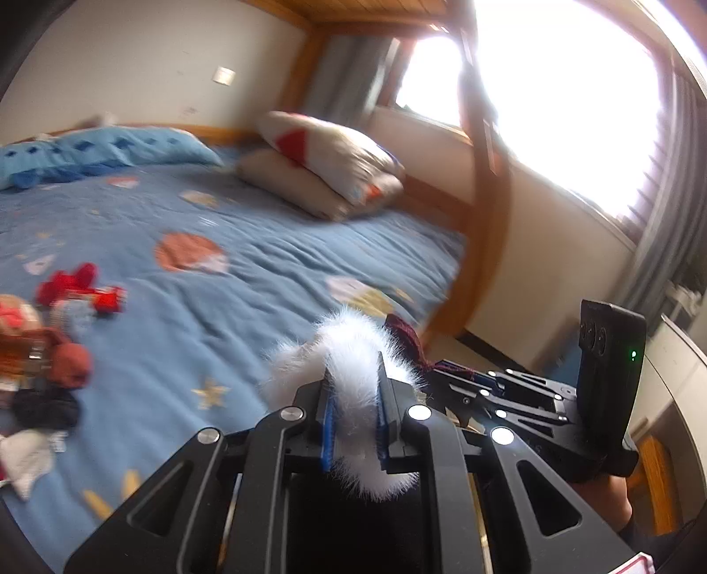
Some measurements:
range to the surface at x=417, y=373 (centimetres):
19.3
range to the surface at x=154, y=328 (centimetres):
25.8
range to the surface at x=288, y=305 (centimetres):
40.7
